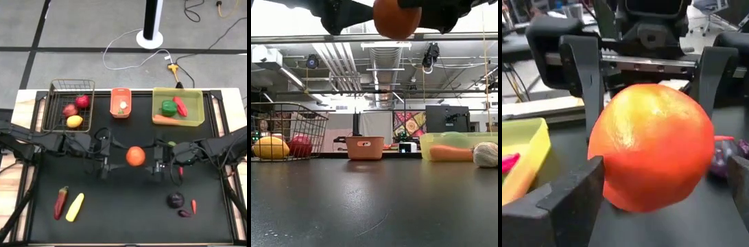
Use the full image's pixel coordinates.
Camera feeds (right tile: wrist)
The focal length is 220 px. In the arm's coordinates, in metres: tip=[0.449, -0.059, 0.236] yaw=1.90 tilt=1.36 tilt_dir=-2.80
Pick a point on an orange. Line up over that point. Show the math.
Orange: pixel (651, 145)
Going straight down, the gripper lands at: (667, 164)
Offset right in the picture ≈ -0.006 m
Offset up in the picture ≈ 0.000 m
Picture right, in the arm's axes = (cos(yaw), sin(yaw)) = (cos(1.90), sin(1.90)) = (-0.323, 0.946)
Picture up, in the arm's axes = (-sin(yaw), cos(yaw)) = (-0.946, -0.323)
Move = offset right × picture right + offset up × picture up = -0.006 × (-0.323, 0.946) + 0.000 × (-0.946, -0.323) = (0.002, -0.006) m
Target = tip + move = (0.449, -0.059) + (0.002, -0.006) = (0.451, -0.065) m
Length of the move = √(0.002² + (-0.006)²) = 0.006 m
Lined up before moving (within 0.02 m)? 0.006 < 0.02, so yes
